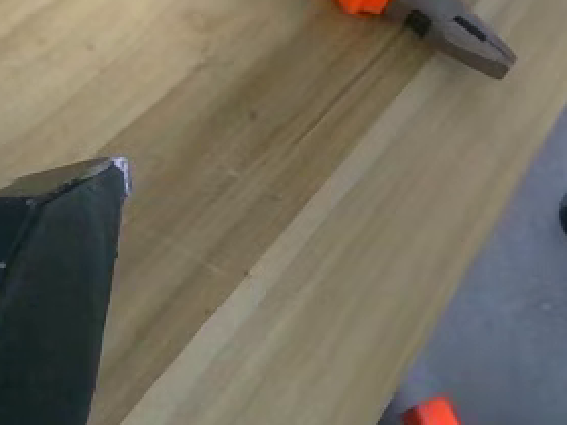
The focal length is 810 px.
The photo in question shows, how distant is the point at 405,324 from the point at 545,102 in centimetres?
11.5

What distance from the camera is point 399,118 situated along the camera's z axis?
10.80 inches

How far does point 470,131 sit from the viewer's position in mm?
282

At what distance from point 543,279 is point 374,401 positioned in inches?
36.65

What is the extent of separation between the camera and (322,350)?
232 mm

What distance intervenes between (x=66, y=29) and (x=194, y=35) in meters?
0.040

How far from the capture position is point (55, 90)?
0.240 meters

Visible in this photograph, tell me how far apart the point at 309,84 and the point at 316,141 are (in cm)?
2.3

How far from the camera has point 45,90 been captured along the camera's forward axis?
23.9 centimetres

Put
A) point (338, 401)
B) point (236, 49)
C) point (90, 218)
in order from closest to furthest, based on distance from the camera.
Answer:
1. point (90, 218)
2. point (338, 401)
3. point (236, 49)

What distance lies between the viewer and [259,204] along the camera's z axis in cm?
24.4

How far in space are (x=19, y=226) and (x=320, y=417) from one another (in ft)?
0.524

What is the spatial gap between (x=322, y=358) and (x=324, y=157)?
6.4 centimetres

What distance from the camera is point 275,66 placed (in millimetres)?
267

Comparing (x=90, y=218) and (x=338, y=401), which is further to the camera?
(x=338, y=401)

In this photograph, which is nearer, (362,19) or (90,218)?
(90,218)

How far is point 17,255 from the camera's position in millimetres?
74

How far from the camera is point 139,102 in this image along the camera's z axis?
24.6cm

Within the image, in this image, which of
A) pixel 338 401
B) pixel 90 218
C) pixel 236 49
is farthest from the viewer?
pixel 236 49

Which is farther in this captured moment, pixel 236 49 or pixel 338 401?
pixel 236 49

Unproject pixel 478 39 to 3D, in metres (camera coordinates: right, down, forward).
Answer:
(0.072, -0.064, 0.290)

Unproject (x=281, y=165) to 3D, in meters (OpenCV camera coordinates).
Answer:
(-0.001, -0.015, 0.252)

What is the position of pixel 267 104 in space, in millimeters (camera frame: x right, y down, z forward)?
(-5, -35, 260)
